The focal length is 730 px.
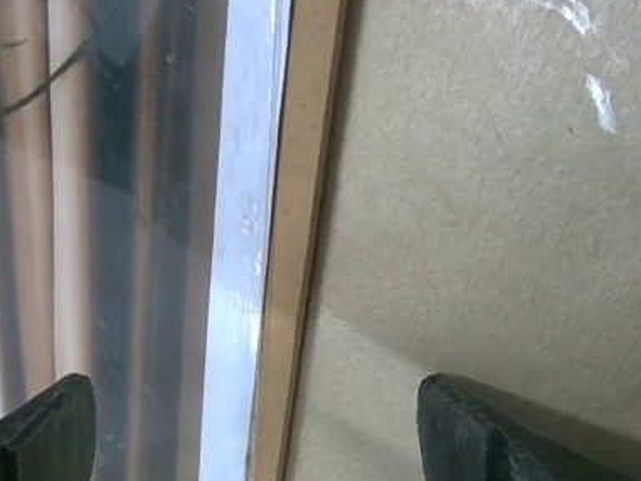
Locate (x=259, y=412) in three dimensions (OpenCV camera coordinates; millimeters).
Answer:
(-15, 44, 181)

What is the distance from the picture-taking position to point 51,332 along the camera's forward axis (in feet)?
0.76

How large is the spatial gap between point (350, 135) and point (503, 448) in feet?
0.24

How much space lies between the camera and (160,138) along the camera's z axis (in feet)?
0.59

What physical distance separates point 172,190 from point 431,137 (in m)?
0.07

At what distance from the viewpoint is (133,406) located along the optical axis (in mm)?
213

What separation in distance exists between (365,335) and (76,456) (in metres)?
0.07

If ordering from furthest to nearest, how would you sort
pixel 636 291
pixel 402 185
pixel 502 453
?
pixel 402 185 > pixel 636 291 > pixel 502 453

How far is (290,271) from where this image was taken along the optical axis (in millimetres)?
166

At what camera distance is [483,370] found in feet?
0.47

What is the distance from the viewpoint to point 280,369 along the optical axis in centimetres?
17.3

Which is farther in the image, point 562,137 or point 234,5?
point 234,5

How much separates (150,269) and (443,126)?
92 mm

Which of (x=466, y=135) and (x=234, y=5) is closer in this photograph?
(x=466, y=135)

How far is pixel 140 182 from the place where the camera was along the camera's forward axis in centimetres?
18.9

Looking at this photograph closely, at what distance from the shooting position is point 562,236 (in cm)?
13.0

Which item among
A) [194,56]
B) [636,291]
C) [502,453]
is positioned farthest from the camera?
[194,56]

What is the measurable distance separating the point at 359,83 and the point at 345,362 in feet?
0.20

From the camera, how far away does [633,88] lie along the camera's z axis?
119 millimetres

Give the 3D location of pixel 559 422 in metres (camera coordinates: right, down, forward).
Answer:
(0.044, 0.034, 0.136)

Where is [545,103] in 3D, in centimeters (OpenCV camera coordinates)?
(3.7, -2.2, 12.7)

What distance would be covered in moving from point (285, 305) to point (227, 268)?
0.02 m

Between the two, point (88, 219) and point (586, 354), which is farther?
point (88, 219)
